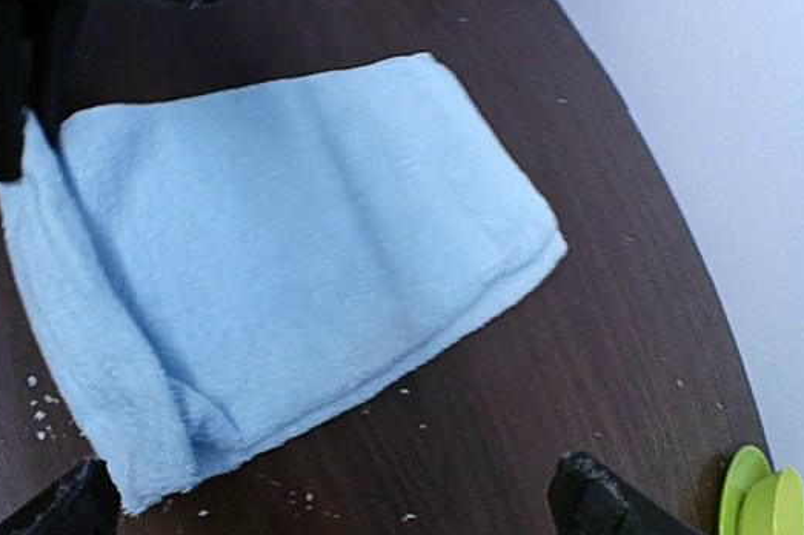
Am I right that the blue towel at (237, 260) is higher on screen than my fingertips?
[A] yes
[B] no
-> A
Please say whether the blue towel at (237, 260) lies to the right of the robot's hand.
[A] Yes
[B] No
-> B
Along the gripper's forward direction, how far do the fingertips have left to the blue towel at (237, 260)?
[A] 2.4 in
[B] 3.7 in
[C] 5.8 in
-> C
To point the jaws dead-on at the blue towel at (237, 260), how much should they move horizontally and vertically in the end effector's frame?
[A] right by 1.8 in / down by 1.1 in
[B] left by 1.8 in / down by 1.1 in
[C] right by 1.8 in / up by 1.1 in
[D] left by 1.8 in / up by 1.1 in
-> B
